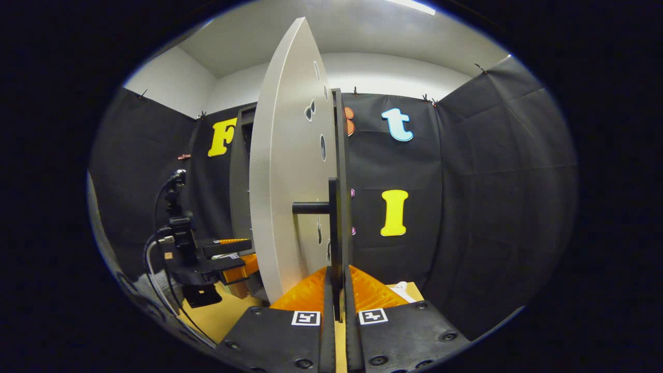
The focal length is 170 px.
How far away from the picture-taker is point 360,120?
0.909 metres

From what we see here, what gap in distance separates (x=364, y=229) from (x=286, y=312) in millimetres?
857

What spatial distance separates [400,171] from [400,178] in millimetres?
47

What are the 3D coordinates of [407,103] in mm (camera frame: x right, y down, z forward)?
(505, -663, 891)

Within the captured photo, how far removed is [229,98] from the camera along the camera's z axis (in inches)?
34.91

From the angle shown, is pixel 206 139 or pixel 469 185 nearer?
pixel 469 185

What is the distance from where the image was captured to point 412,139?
0.884m

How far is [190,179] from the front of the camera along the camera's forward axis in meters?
0.784

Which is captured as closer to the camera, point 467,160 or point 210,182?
point 467,160

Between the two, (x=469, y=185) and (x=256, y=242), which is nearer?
(x=256, y=242)

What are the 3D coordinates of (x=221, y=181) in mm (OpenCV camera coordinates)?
(-630, -57, 790)

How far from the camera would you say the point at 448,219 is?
2.619 feet

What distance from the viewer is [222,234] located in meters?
0.790

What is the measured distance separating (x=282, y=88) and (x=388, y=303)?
0.622ft

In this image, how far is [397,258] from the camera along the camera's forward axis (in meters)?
0.858

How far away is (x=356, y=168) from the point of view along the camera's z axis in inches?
35.44

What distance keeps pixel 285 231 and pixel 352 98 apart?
1090 mm

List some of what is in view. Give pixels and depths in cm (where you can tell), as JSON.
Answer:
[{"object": "door", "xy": [282, 181], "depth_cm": 11.3}, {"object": "cabinet", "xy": [239, 181]}]
